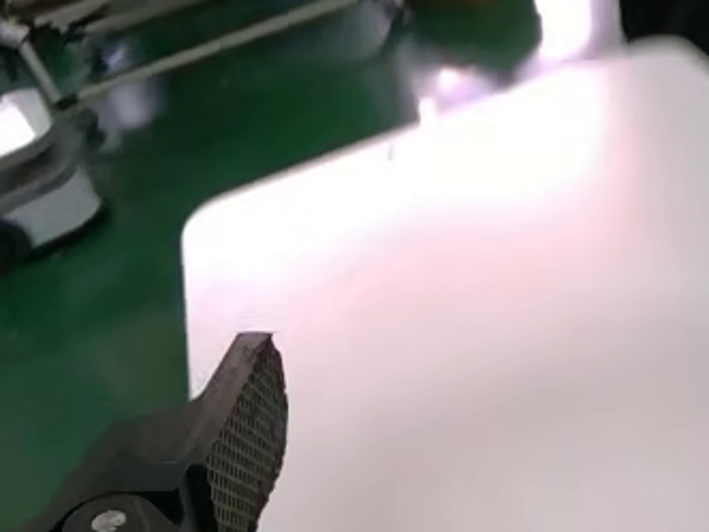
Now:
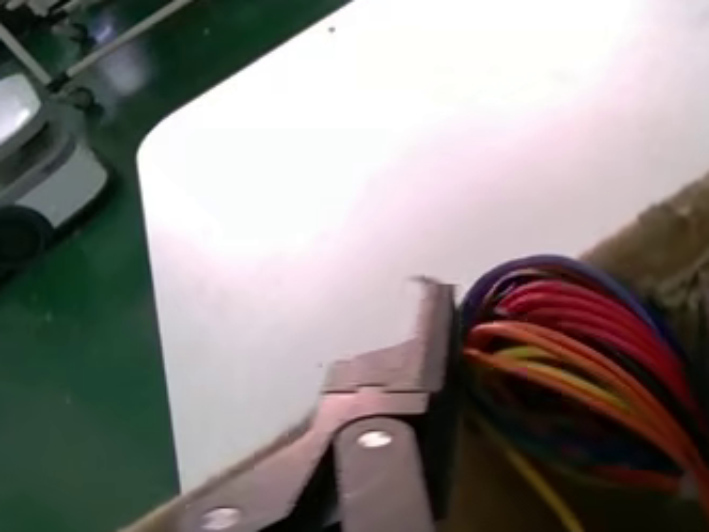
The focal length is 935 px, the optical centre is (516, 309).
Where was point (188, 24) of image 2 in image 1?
[205, 71]
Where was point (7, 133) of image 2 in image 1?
[12, 147]
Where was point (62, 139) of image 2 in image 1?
[64, 162]
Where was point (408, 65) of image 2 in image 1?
[459, 209]
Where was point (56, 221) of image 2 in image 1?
[38, 240]
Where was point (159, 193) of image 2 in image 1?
[199, 279]
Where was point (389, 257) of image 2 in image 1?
[423, 397]
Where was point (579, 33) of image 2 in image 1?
[624, 217]
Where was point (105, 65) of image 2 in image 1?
[115, 93]
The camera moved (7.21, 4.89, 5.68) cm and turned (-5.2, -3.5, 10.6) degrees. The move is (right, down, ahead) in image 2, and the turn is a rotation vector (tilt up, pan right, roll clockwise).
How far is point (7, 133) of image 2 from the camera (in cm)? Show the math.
Match in image 1: (12, 147)
Lens distortion: small
Without the rotation = (12, 147) rotated by (5.2, 3.5, -10.6) degrees = (48, 155)
Disparity in x = 48 − 7 = 41 px
Pixels from centre = 48 − 516 = -468 px
Depth = (focal length × move right − pixels from centre × move ahead) / disparity = (935 × 7.21 − (-468) × 5.68) / 41 = (6741.35 − (-2658.24)) / 41 = 9399.59 / 41 = 229.3 cm
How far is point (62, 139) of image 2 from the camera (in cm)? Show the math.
Match in image 1: (64, 162)
Lens distortion: small
Without the rotation = (64, 162) rotated by (5.2, 3.5, -10.6) degrees = (100, 159)
Disparity in x = 100 − 62 = 38 px
Pixels from centre = 100 − 516 = -416 px
Depth = (focal length × move right − pixels from centre × move ahead) / disparity = (935 × 7.21 − (-416) × 5.68) / 38 = (6741.35 − (-2362.88)) / 38 = 9104.23 / 38 = 239.6 cm
